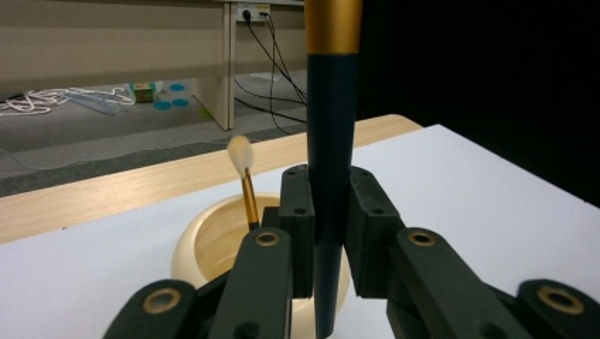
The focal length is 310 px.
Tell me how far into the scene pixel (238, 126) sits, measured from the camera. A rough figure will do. 182cm
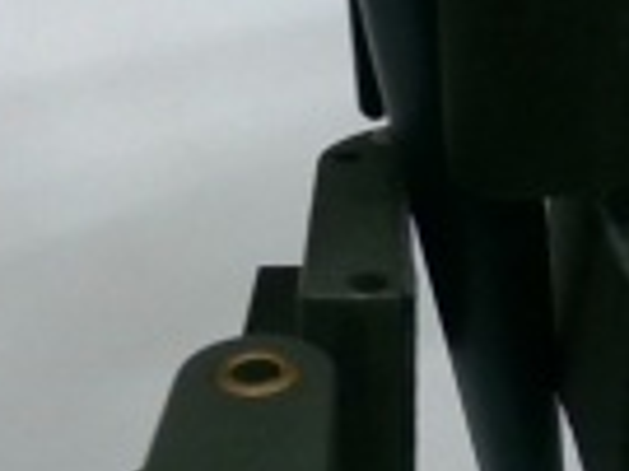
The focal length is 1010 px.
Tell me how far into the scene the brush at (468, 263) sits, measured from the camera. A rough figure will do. 9cm
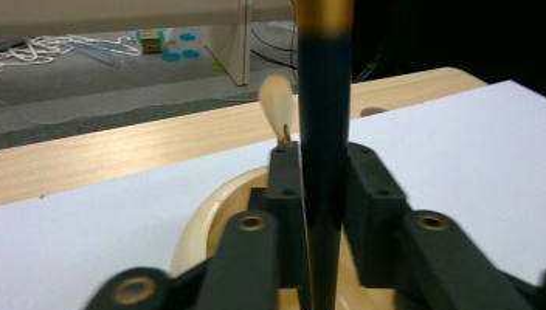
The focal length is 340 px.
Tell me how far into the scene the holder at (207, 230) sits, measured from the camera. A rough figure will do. 12cm
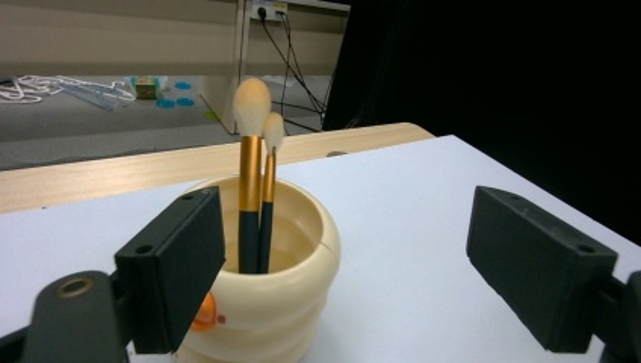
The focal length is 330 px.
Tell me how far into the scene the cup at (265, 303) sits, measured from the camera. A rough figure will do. 15cm
